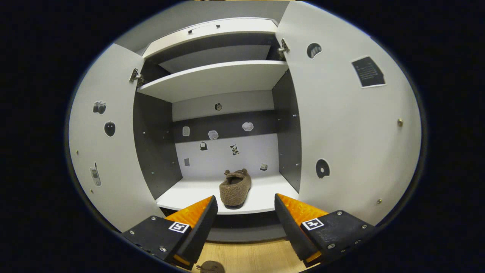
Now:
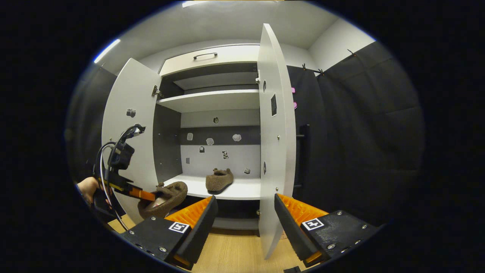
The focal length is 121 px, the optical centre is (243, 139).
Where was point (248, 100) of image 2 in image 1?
[260, 77]
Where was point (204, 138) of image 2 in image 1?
[205, 131]
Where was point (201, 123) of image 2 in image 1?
[198, 113]
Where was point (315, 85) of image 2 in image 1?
hidden
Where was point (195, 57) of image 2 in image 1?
[190, 30]
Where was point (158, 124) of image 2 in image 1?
[142, 119]
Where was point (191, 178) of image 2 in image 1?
[196, 185]
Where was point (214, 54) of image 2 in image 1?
[214, 25]
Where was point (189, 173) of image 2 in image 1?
[191, 177]
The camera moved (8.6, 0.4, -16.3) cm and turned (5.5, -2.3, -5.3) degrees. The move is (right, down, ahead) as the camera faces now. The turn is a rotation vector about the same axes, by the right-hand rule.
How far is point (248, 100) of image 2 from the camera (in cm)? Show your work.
Same point in image 1: (260, 77)
Lens distortion: too large to triangulate
Depth by eye: about 57.4 cm
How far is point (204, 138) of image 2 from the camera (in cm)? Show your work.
Same point in image 1: (205, 131)
Lens distortion: small
Corrected for the turn = (205, 131) rotated by (-5.5, 2.3, 5.3) degrees = (211, 139)
Shift in x = 211 - 204 = 7 px, too small to triangulate
Depth by eye: about 76.4 cm
